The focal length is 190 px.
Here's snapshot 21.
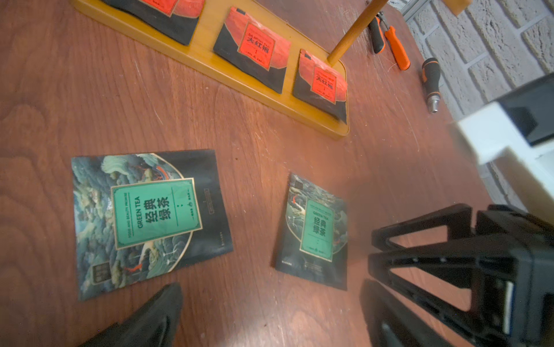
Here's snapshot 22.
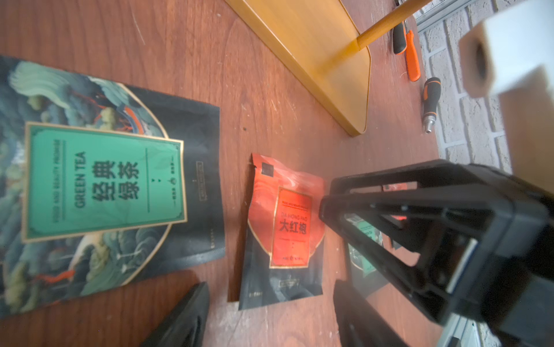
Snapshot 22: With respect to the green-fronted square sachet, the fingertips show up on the right side of the frame.
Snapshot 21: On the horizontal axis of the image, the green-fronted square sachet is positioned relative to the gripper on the left.
